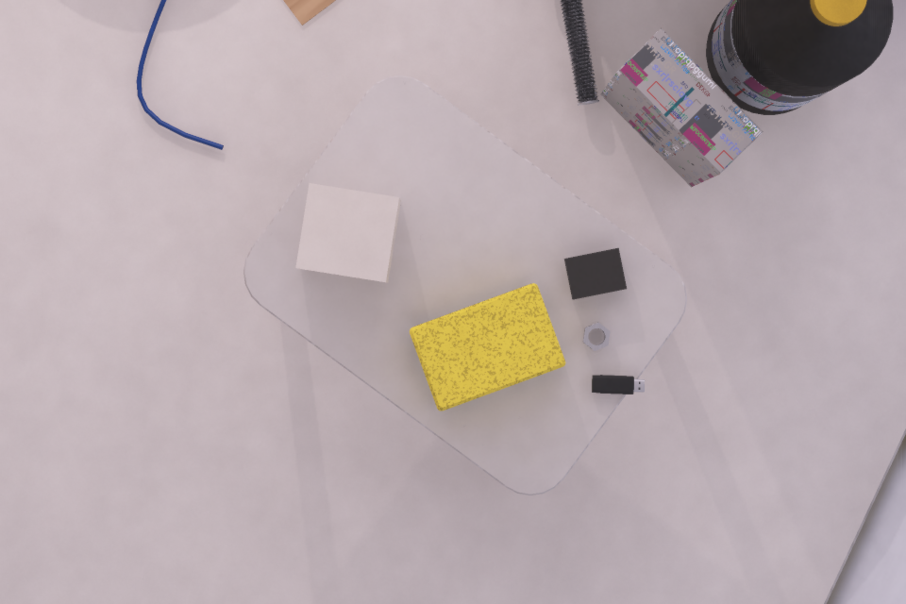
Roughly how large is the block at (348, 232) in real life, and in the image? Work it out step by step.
Real size: about 5.8 cm
Edges: (302, 225), (393, 240)
Size in the image = sqrt((393 - 302)^2 + (240 - 225)^2) = 92 px
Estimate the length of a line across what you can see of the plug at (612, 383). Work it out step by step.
Real size: about 3.3 cm
Edges: (591, 383), (643, 385)
Size in the image = sqrt((643 - 591)^2 + (385 - 383)^2) = 52 px
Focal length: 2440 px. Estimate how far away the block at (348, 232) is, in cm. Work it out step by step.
Depth = focal length * real size / size in the image = 2440 * 5.8 / 92 = 153.8 cm
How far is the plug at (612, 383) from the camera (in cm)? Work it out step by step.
Depth = focal length * real size / size in the image = 2440 * 3.3 / 52 = 154.8 cm
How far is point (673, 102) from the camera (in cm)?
150.8
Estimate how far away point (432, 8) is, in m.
1.692
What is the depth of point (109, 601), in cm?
169.3
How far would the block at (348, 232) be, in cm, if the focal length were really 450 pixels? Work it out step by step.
Depth = focal length * real size / size in the image = 450 * 5.8 / 92 = 28.4 cm
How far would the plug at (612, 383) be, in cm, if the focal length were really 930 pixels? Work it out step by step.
Depth = focal length * real size / size in the image = 930 * 3.3 / 52 = 59.0 cm
